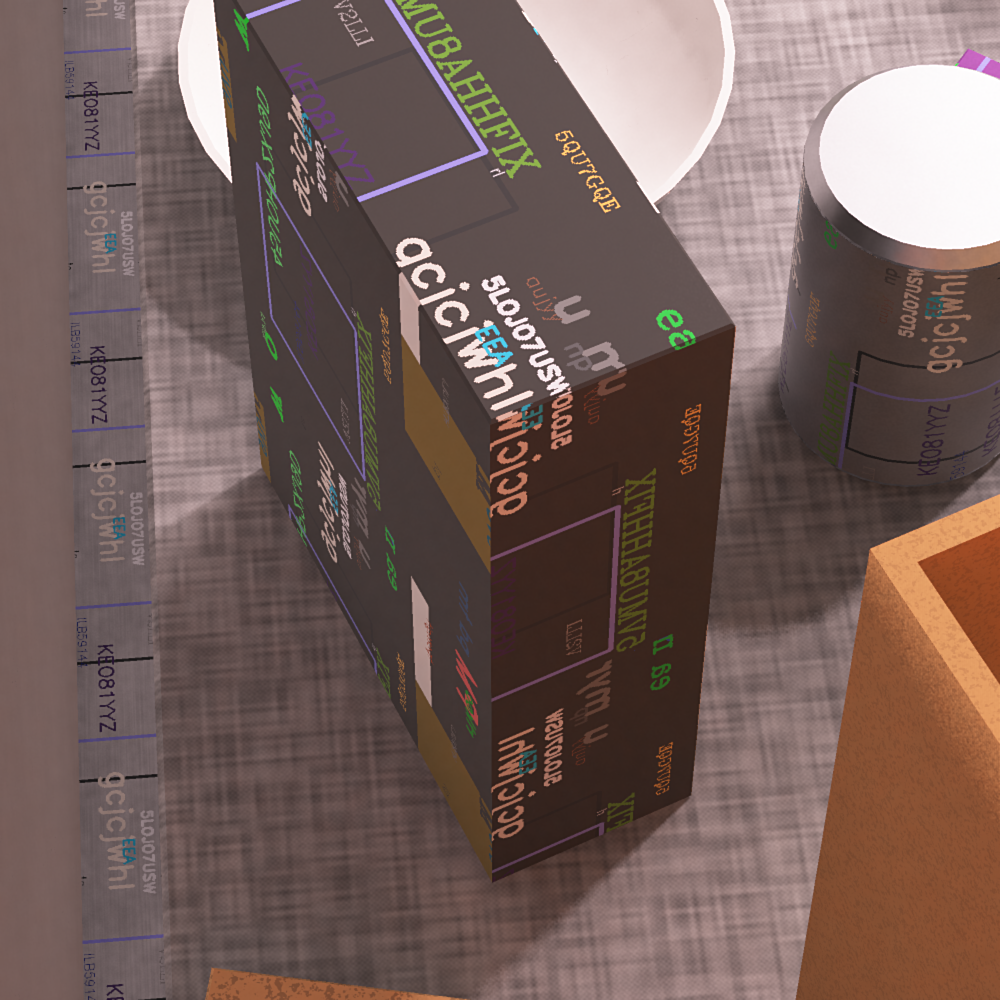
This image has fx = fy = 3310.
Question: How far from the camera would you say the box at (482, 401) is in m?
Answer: Around 0.728 metres

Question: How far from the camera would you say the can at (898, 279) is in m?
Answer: Around 0.895 metres

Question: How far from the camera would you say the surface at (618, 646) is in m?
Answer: Around 0.831 metres

